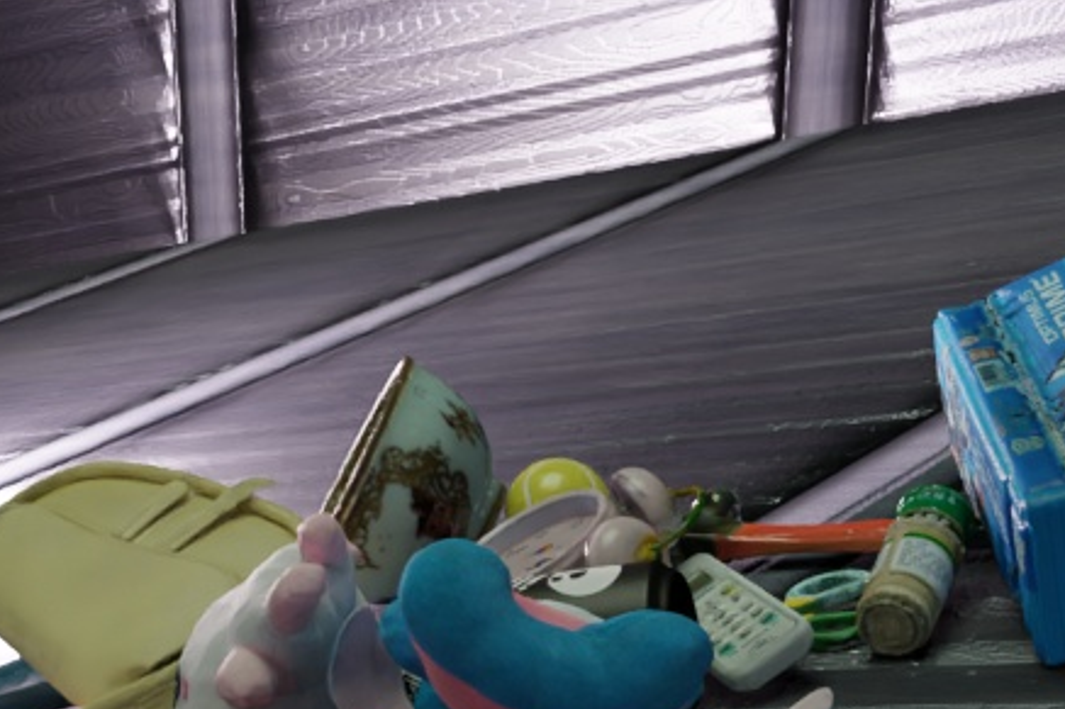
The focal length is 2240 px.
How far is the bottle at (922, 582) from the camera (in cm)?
112.7
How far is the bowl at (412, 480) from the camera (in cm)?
138.5
